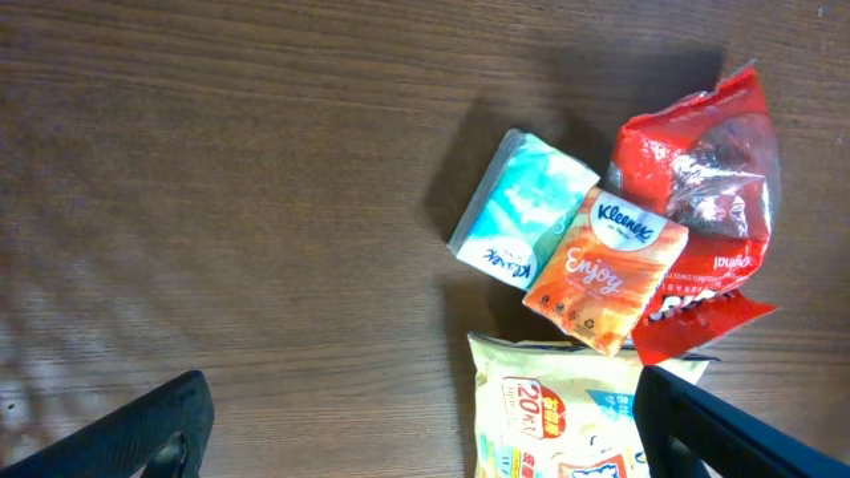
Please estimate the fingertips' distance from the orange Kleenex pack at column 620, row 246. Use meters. about 0.161 meters
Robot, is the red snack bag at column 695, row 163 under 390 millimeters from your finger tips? yes
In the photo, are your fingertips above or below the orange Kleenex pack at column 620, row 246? below
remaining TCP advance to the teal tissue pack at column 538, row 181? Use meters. about 0.144 meters
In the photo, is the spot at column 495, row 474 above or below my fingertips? below
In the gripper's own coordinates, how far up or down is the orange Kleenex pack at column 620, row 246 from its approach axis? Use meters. down: 0.026 meters
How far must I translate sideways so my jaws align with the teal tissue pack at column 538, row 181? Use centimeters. right: 5.9 centimeters
